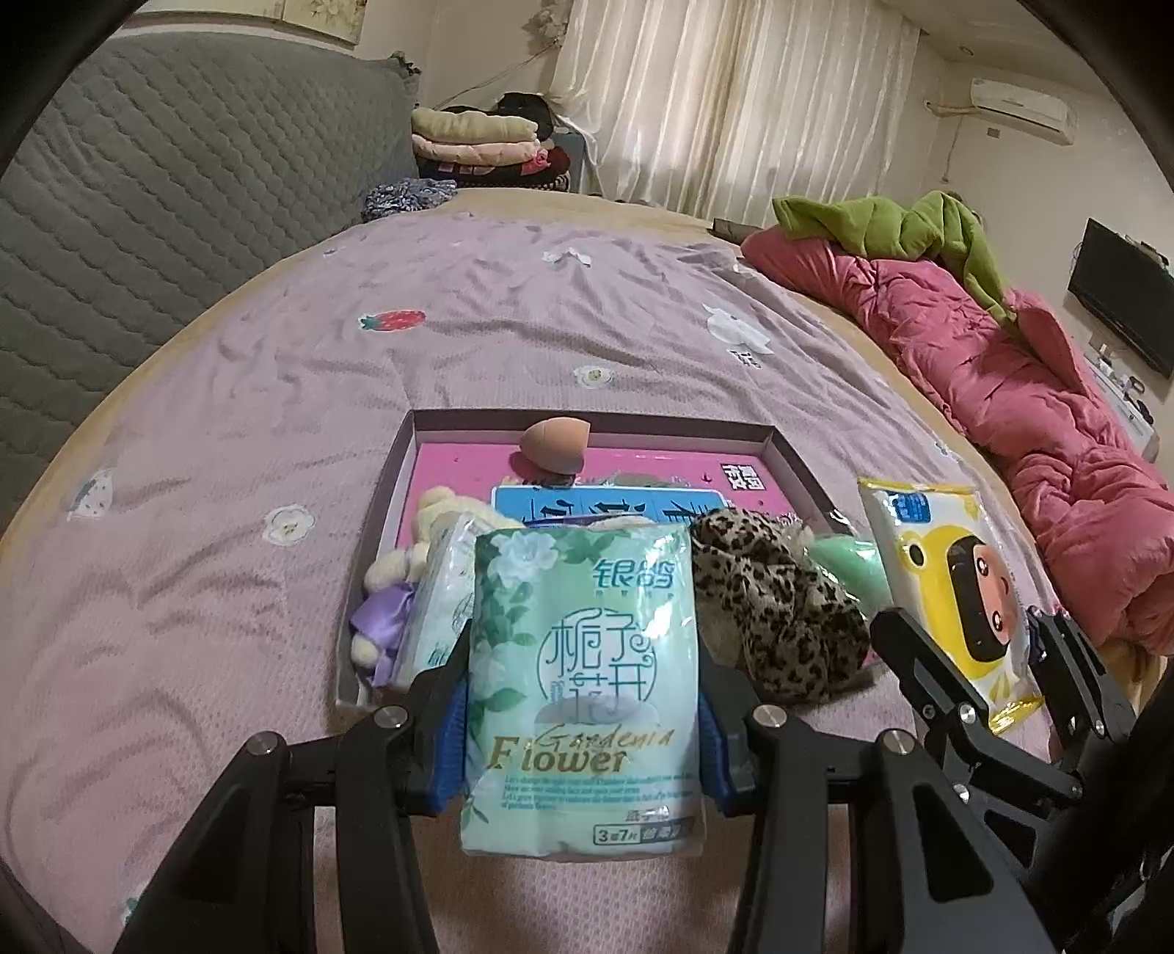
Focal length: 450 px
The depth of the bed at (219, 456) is 27 cm.
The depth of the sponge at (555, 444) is 30 cm.
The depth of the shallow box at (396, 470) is 28 cm.
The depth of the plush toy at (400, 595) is 19 cm.
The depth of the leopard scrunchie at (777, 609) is 18 cm.
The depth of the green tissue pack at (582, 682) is 9 cm.
